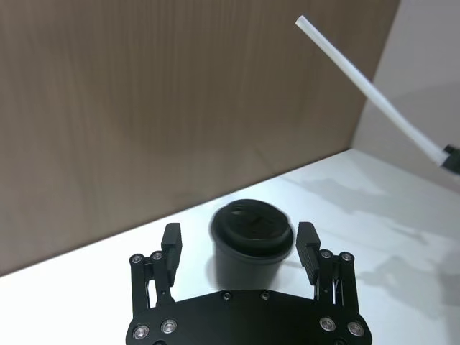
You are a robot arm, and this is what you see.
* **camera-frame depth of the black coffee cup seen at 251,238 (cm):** 27.5
